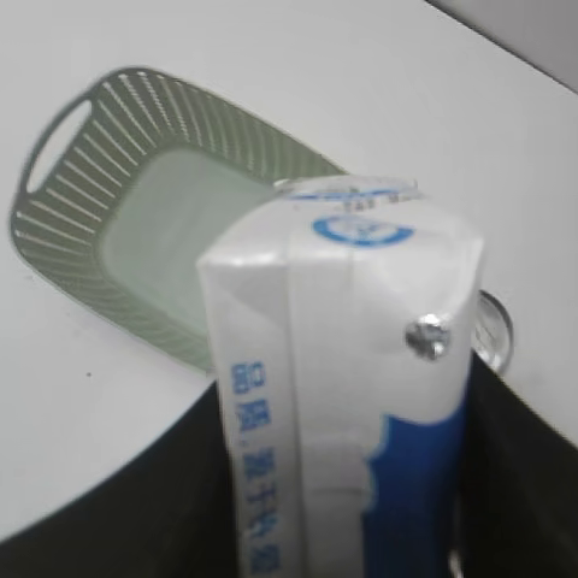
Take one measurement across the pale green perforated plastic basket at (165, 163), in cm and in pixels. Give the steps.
Real size ≈ 17.3 cm
Edges: (93, 309), (225, 101)
Size in the image = √((225 - 93)² + (309 - 101)²) = 246 px
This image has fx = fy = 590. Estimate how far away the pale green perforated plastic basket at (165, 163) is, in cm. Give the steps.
Depth = focal length · real size / size in the image = 590 · 17.3 / 246 = 41.5 cm
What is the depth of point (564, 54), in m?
0.471
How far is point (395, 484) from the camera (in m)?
0.082
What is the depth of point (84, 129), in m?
0.414
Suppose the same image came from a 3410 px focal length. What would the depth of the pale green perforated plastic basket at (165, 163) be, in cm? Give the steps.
Depth = focal length · real size / size in the image = 3410 · 17.3 / 246 = 239.8 cm
